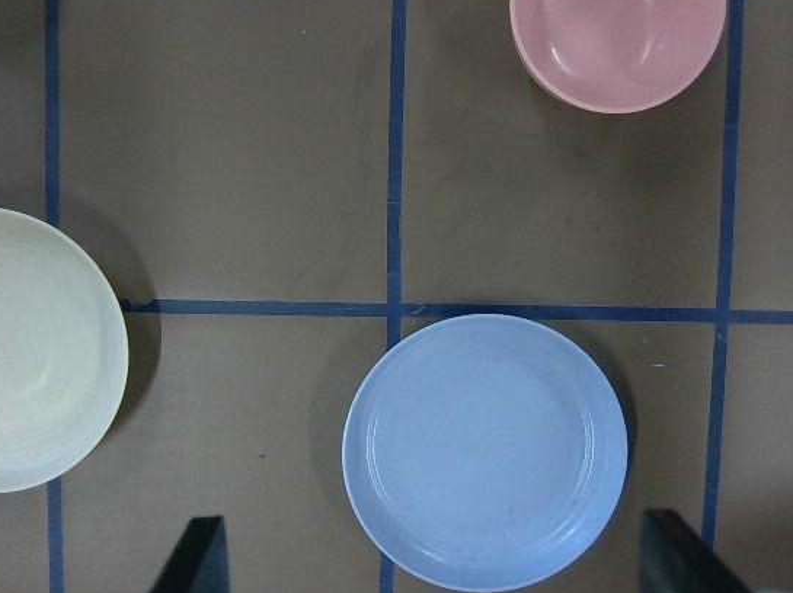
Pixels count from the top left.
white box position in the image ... no white box in this image
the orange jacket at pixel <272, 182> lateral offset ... no orange jacket visible
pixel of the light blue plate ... <483, 454>
